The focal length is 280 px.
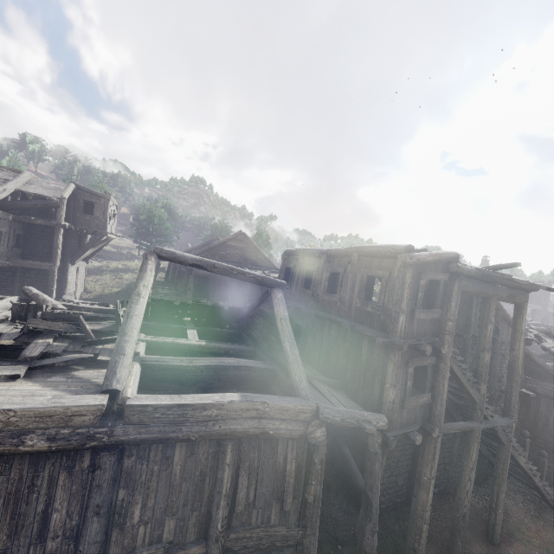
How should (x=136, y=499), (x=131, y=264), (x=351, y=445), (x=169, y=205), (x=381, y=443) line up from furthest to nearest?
(x=169, y=205), (x=131, y=264), (x=351, y=445), (x=381, y=443), (x=136, y=499)

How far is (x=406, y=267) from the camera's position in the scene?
8625 mm

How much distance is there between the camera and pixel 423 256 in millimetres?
8797

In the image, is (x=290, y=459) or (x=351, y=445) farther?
(x=351, y=445)

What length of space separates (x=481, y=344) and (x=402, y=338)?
13.6ft

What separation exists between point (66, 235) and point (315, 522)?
73.9 feet

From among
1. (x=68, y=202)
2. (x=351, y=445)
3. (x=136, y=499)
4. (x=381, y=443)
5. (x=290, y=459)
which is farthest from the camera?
(x=68, y=202)

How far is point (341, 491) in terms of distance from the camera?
39.4 feet

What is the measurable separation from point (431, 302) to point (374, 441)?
15.7ft

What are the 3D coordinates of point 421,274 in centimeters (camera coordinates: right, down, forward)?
(456, -7, 876)

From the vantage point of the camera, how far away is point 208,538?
604cm

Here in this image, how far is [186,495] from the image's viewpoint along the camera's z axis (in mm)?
5871

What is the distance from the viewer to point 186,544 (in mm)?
5938

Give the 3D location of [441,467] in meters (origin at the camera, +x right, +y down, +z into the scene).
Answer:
(7.79, 8.98, 13.09)

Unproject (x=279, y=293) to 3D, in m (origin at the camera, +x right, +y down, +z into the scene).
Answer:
(0.08, 0.66, 10.84)

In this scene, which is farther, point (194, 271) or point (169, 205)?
point (169, 205)

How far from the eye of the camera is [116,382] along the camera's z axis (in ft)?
19.1

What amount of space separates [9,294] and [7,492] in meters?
19.6

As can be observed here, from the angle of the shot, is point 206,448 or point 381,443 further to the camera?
point 381,443

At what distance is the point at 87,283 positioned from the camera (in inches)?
1121

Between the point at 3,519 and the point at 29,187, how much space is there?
63.9 feet

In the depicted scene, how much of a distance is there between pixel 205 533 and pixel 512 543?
1366cm

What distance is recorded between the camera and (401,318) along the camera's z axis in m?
8.56
